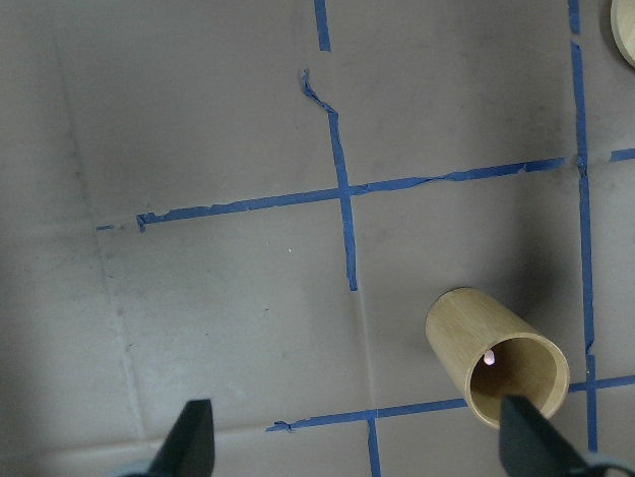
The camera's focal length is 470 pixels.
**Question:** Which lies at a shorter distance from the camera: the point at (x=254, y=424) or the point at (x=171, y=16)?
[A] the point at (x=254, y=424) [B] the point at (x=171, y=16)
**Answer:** B

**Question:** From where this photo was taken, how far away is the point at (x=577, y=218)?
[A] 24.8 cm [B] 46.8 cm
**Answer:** B

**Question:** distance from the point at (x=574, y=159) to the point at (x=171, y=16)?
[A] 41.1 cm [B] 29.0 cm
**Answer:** A

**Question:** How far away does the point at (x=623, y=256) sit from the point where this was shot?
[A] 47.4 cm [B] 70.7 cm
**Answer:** A

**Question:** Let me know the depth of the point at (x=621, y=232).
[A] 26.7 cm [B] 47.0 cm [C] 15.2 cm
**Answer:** B

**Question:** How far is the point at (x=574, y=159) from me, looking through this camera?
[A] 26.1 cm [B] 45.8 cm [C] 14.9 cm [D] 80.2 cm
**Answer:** B

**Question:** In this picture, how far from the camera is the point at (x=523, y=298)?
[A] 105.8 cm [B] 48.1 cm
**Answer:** B

